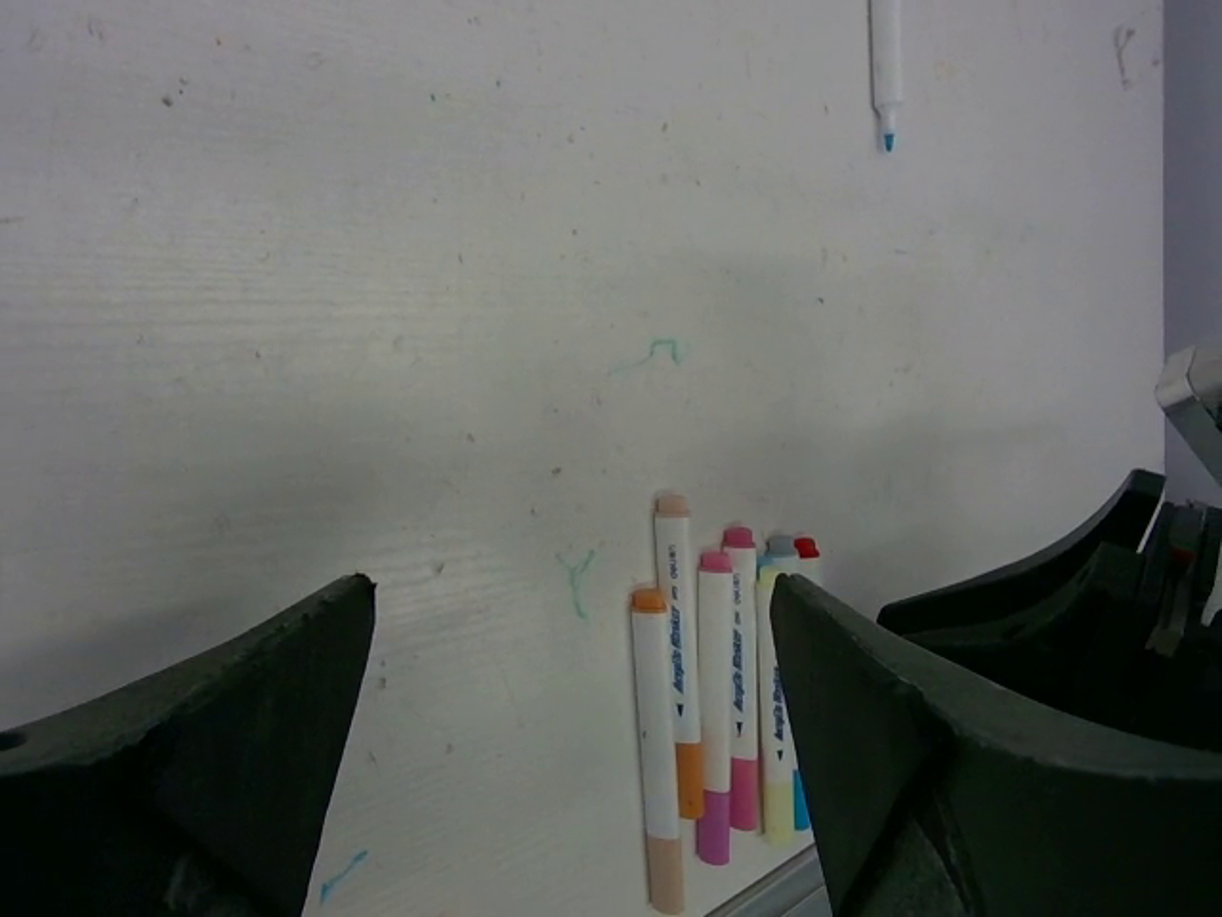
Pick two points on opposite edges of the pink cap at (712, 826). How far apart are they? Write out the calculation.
True span ≈ 3.0 cm
Edges: (712, 791), (712, 864)
Span in pixels = 864 - 791 = 73 px
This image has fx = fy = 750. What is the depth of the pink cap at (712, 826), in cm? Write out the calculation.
Depth = focal length · true span / span in pixels = 750 · 3.0 / 73 = 30.8 cm
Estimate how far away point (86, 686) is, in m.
0.170
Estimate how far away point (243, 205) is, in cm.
18.7
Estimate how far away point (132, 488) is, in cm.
17.5
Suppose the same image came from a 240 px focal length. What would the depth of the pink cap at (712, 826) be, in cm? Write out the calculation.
Depth = focal length · true span / span in pixels = 240 · 3.0 / 73 = 9.9 cm
